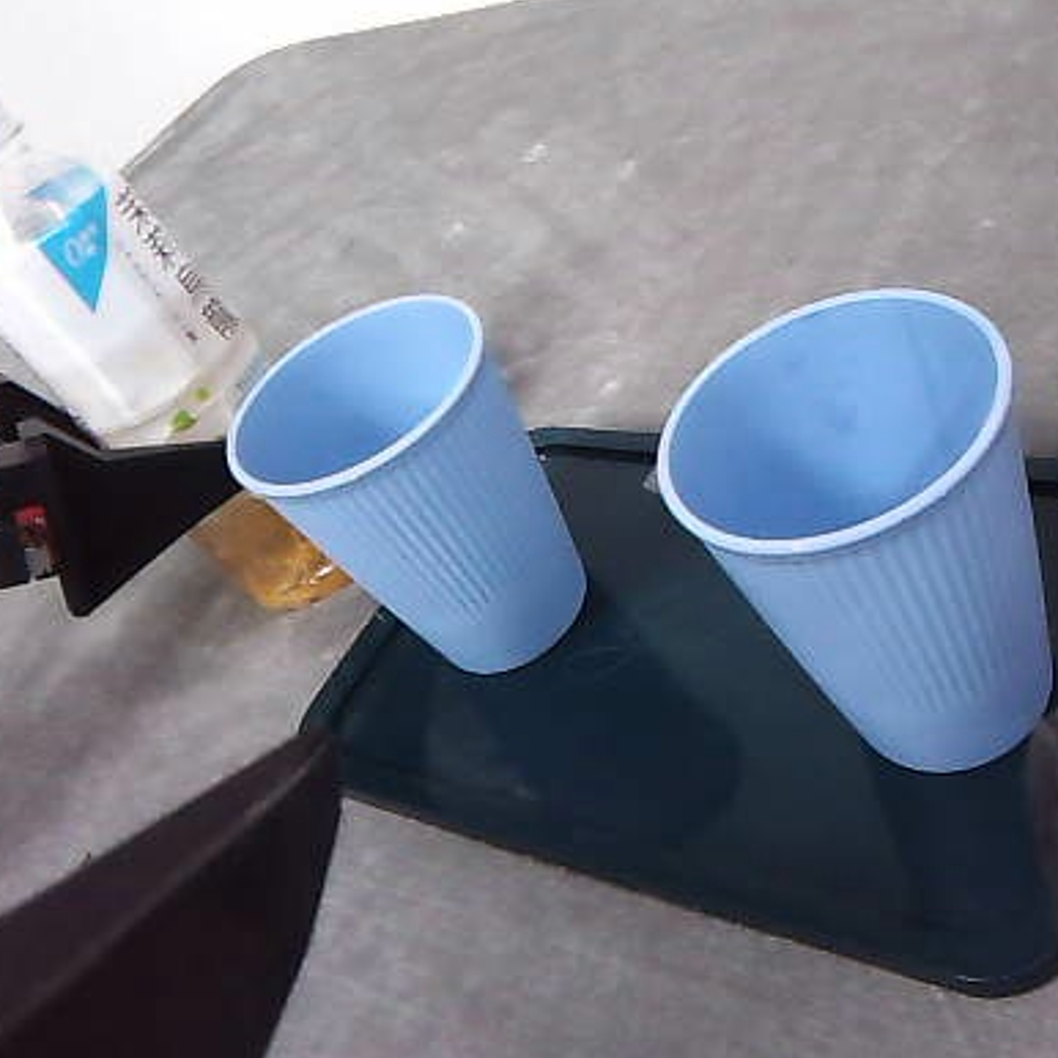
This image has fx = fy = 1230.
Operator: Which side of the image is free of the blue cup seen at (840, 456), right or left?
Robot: left
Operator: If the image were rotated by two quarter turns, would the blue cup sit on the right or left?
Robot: left
